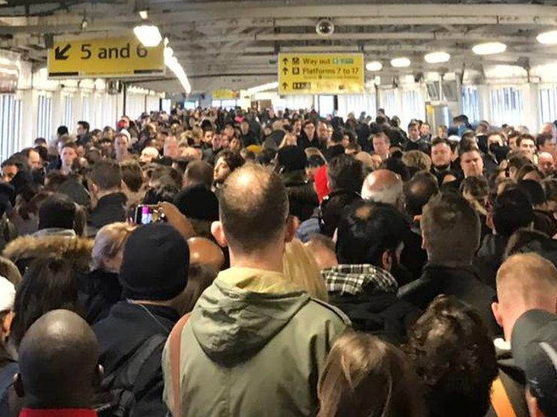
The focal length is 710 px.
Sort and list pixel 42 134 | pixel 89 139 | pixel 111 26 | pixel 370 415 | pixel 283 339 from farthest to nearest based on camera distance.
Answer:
1. pixel 42 134
2. pixel 89 139
3. pixel 111 26
4. pixel 283 339
5. pixel 370 415

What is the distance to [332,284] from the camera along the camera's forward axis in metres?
2.82

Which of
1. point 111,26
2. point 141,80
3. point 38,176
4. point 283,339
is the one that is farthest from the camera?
point 141,80

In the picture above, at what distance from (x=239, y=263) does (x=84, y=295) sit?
1.62m

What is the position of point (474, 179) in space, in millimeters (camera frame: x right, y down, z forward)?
(1536, -227, 5613)

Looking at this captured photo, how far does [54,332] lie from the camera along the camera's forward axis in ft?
6.87

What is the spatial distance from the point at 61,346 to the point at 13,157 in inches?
279

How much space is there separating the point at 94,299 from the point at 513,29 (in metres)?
12.7

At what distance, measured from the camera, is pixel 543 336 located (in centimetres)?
221

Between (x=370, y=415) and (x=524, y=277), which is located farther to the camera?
(x=524, y=277)

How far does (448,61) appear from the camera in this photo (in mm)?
18463

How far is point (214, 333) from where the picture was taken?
204 cm

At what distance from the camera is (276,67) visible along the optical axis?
21711 millimetres

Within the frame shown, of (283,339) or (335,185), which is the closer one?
(283,339)

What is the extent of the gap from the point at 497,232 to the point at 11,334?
2.94 m

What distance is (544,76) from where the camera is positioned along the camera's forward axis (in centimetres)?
1776

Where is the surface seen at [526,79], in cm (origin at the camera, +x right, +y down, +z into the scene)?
(638, -333, 1847)

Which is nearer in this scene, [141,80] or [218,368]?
[218,368]

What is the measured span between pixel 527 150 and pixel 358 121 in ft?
29.4

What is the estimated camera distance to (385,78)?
24.9 meters

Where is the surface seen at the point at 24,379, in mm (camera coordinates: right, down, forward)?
(-749, 505, 2073)

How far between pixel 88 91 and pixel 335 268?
19.3 meters

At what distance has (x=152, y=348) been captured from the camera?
2.56 m
